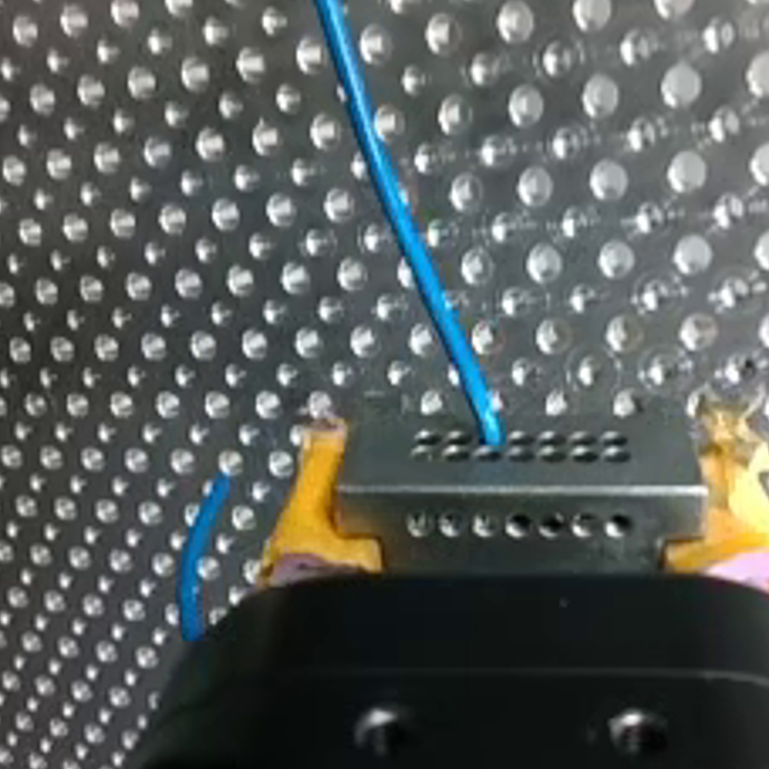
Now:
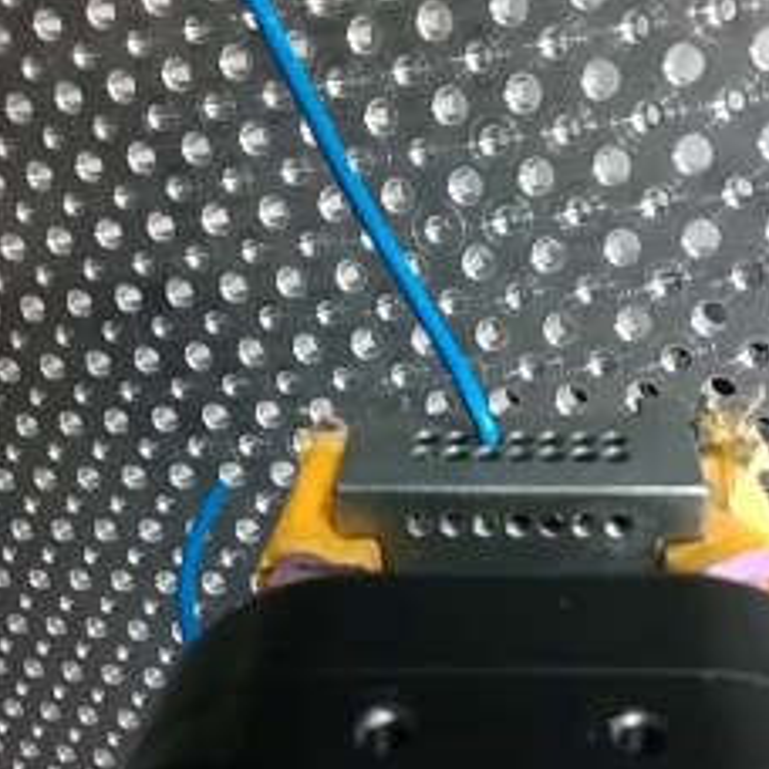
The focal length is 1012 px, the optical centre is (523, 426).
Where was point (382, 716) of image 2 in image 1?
on the gripper
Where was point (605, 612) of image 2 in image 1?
on the gripper
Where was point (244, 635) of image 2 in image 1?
on the gripper
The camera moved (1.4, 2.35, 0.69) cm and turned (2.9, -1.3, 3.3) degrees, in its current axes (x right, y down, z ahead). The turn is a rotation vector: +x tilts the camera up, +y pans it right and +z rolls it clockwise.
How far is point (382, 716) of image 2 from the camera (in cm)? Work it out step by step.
Match in image 1: it moves with the camera, so can't triangulate
Depth by eye ≈ 7.6 cm
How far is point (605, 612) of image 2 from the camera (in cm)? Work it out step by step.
Match in image 1: it moves with the camera, so can't triangulate
Depth by eye ≈ 8.6 cm
